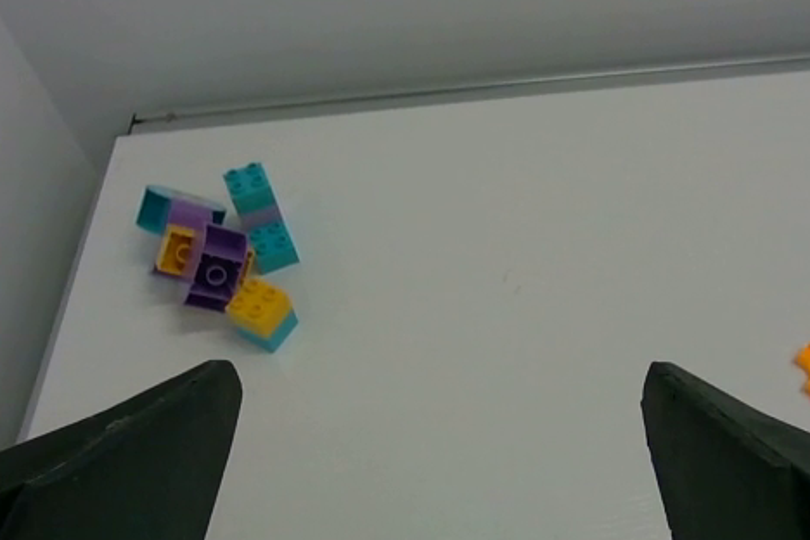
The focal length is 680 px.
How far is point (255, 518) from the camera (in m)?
0.424
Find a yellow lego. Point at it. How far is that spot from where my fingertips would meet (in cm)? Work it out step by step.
Where the fingertips would meet: at (436, 376), depth ≈ 14.9 cm
Yellow lego: at (175, 250), depth ≈ 49.1 cm
Ahead = object depth - fingertip depth = 49.1 - 14.9 = 34.2 cm
Right of the fingertips ≈ -20.4 cm
Down from the fingertips ≈ -5.4 cm
Total distance = √(ahead² + right² + down²) = √(34.2² + (-20.4)² + (-5.4)²) = 40.2 cm
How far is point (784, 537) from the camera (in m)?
0.085
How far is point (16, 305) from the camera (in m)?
0.581
